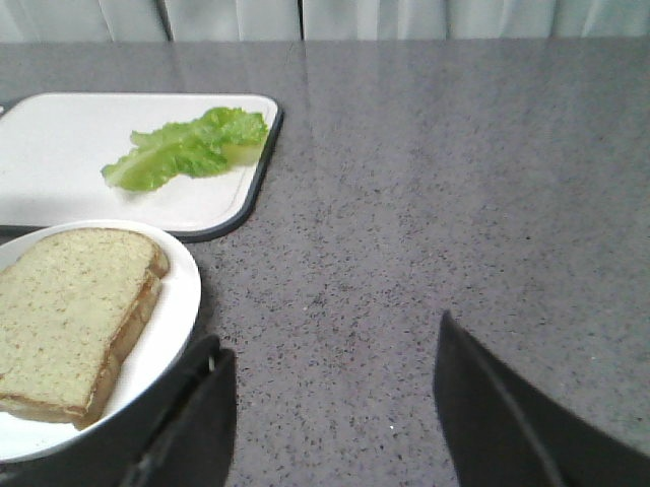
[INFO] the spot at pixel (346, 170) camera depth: 45.6 cm.
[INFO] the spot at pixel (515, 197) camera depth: 41.5 cm.
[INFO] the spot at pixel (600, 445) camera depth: 6.8 cm.
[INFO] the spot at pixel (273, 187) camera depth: 44.3 cm.
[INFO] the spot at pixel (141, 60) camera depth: 67.3 cm.
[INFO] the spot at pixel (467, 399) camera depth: 9.2 cm.
